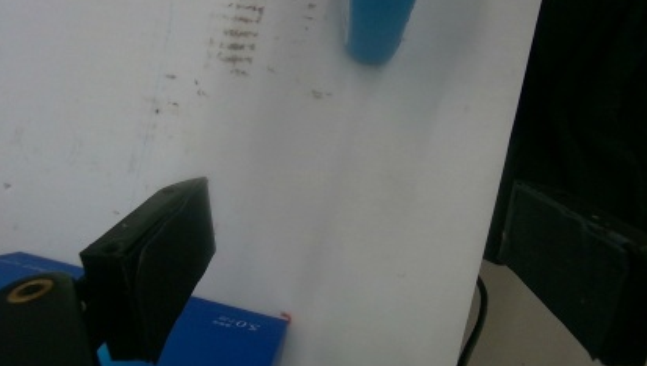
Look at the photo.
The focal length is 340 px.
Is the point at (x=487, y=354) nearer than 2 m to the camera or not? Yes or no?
yes

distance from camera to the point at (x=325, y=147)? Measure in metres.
0.283 m

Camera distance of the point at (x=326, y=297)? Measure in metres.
0.282 m

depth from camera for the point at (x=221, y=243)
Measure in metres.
0.285 m

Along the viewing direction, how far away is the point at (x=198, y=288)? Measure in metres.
0.285 m

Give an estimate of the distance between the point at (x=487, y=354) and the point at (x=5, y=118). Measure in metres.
1.079 m

